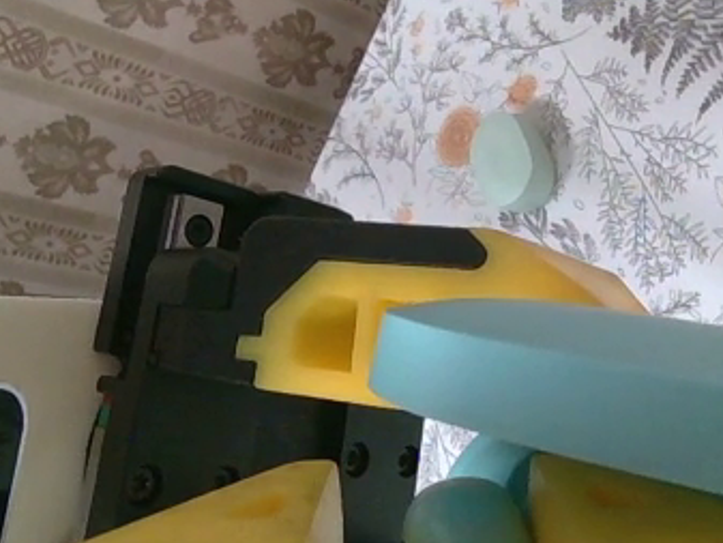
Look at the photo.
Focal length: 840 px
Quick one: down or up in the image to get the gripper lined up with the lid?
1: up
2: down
1
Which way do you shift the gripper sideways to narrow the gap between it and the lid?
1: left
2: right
2
